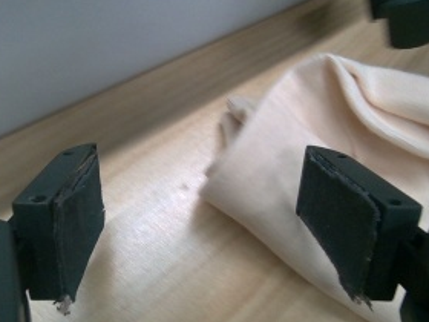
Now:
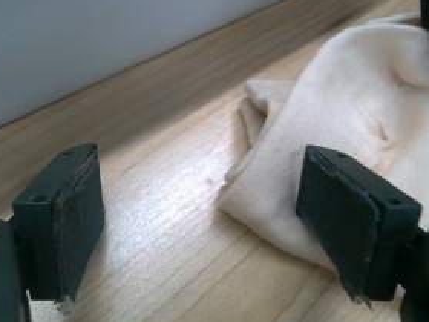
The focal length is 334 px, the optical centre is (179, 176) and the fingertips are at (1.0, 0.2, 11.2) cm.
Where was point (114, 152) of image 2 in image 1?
[101, 160]
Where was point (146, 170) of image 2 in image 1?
[129, 177]
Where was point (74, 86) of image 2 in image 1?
[67, 101]
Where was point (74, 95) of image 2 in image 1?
[66, 110]
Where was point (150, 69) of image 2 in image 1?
[137, 85]
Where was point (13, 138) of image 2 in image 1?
[13, 147]
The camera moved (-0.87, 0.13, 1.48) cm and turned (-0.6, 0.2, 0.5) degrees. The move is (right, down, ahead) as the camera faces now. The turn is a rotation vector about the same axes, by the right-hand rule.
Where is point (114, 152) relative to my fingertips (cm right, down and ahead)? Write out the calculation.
Same point in image 1: (101, 160)
Lens distortion: small
Corrected for the turn = (101, 160) rotated by (0.6, -0.2, -0.5) degrees = (100, 157)
Disparity in x = 100 - 114 = -14 px
Pixels from centre = 100 - 179 = -79 px
Depth = (focal length * move right - pixels from centre * move ahead) / disparity = (334 * (-0.87) - (-79) * 1.48) / (-14) = (-290.58 - (-116.92)) / (-14) = -173.66 / (-14) = 12.4 cm
Right of the camera = (x - centre x) * depth / focal length = (114 - 179) * 12.4 / 334 = -2.4 cm
Down from the camera = (y - centre y) * depth / focal length = (152 - 176) * 12.4 / 334 = -0.9 cm
Offset = (right, down, depth) - fingertips = (-2.4, -0.9, 12.4) - (1.0, 0.2, 11.2) = (-3.4, -1.1, 1.2) cm
Would the fingertips close on that exact spot? no
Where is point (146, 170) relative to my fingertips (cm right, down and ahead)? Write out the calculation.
Same point in image 1: (129, 177)
Lens distortion: small
Corrected for the turn = (129, 177) rotated by (0.6, -0.2, -0.5) degrees = (128, 174)
Disparity in x = 128 - 146 = -18 px
Pixels from centre = 128 - 179 = -51 px
Depth = (focal length * move right - pixels from centre * move ahead) / disparity = (334 * (-0.87) - (-51) * 1.48) / (-18) = (-290.58 - (-75.48)) / (-18) = -215.1 / (-18) = 11.9 cm
Right of the camera = (x - centre x) * depth / focal length = (146 - 179) * 11.9 / 334 = -1.2 cm
Down from the camera = (y - centre y) * depth / focal length = (170 - 176) * 11.9 / 334 = -0.2 cm
Offset = (right, down, depth) - fingertips = (-1.2, -0.2, 11.9) - (1.0, 0.2, 11.2) = (-2.2, -0.4, 0.7) cm
Would the fingertips close on that exact spot? maybe
